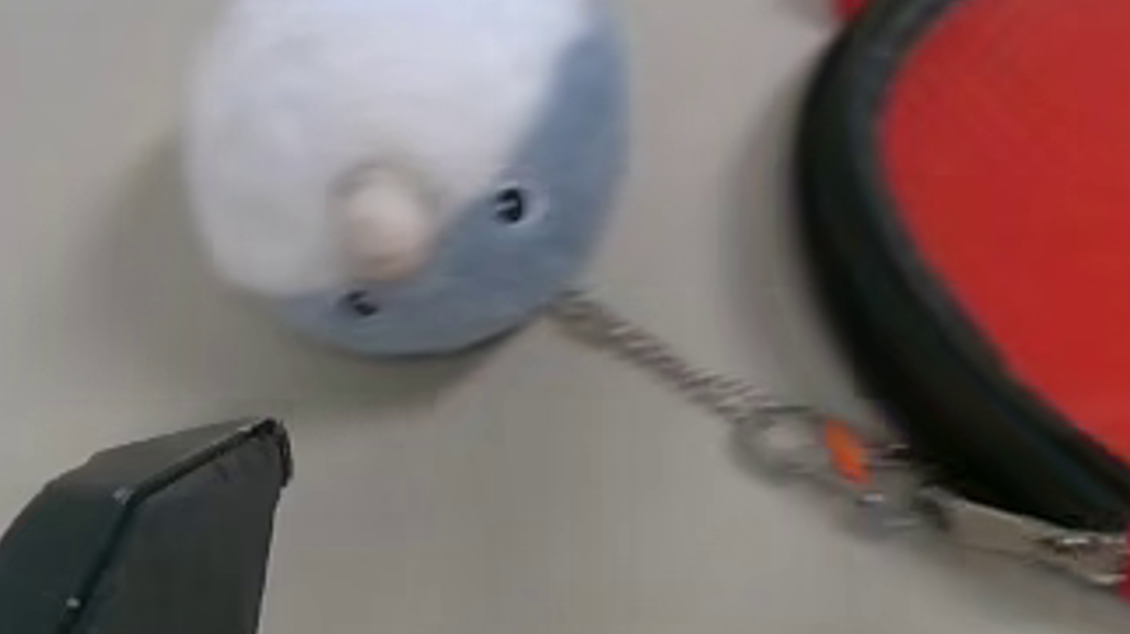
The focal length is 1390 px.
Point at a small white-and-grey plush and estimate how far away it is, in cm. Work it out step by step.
Position in the image: (414, 117)
Edge pixels: (183, 117), (624, 117)
Apparent span = 624 − 183 = 441 px
Real span ≈ 6.9 cm
Distance = focal length × real span ÷ apparent span = 1390 × 6.9 ÷ 441 = 21.7 cm
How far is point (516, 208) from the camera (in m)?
0.21
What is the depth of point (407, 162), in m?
0.20
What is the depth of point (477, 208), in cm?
20.7
